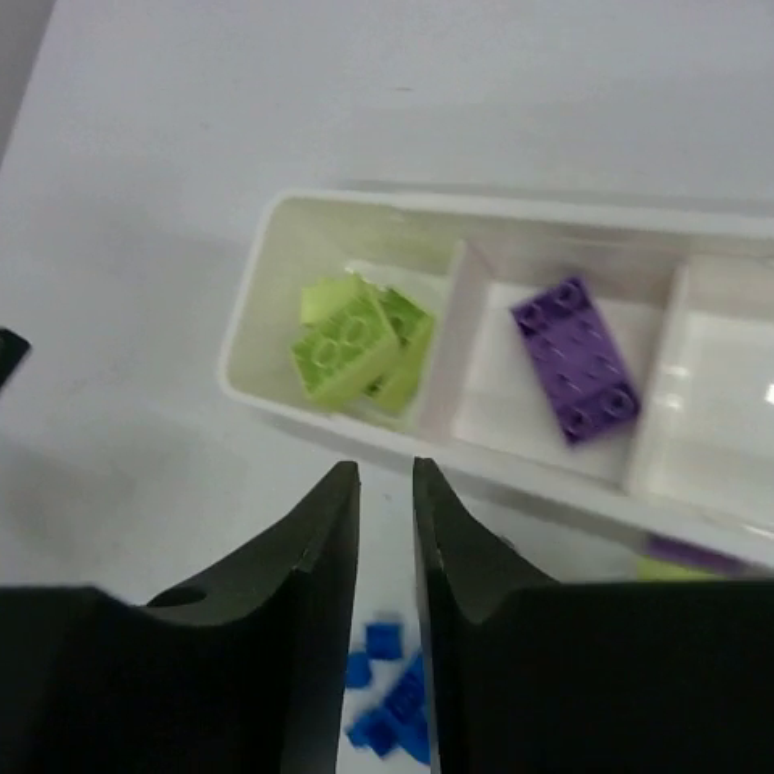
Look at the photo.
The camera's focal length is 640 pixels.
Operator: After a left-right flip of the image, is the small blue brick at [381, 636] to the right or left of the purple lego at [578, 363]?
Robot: Right
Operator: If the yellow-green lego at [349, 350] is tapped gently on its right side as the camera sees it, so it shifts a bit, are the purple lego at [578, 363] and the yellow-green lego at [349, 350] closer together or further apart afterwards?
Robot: Further apart
